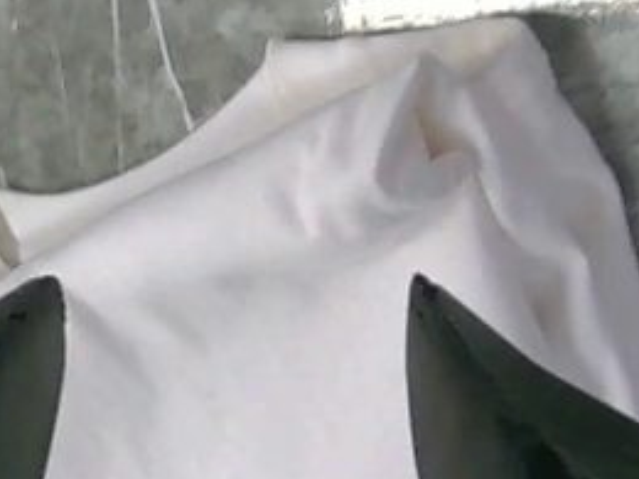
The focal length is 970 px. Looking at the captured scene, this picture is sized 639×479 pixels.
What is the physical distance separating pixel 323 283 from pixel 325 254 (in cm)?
1.9

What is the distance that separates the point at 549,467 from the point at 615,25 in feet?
0.42

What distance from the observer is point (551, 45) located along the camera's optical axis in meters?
0.20

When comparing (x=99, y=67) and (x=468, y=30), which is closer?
(x=468, y=30)

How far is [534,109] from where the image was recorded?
190 mm

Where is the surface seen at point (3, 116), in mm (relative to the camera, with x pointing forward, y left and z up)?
(318, 107, 41)

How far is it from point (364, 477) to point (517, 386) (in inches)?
5.50

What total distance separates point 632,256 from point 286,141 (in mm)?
74

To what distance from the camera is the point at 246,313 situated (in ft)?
0.78

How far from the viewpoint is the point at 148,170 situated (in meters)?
0.28

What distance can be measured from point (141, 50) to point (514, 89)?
0.12 metres

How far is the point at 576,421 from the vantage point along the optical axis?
0.09 meters

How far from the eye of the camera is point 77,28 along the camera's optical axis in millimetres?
283

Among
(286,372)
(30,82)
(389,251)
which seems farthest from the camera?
(30,82)

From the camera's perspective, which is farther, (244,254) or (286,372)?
(286,372)

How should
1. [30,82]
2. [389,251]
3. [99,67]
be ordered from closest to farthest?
[389,251] < [99,67] < [30,82]

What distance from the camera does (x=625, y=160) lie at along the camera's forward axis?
0.20m

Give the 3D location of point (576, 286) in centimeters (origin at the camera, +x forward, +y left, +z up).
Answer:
(20.3, -5.3, -0.9)

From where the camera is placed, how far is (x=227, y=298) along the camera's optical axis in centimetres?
23.6

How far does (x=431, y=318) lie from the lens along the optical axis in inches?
5.06

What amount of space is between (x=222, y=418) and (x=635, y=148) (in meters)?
0.13

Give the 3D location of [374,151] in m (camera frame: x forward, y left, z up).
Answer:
(0.180, -0.010, 0.017)
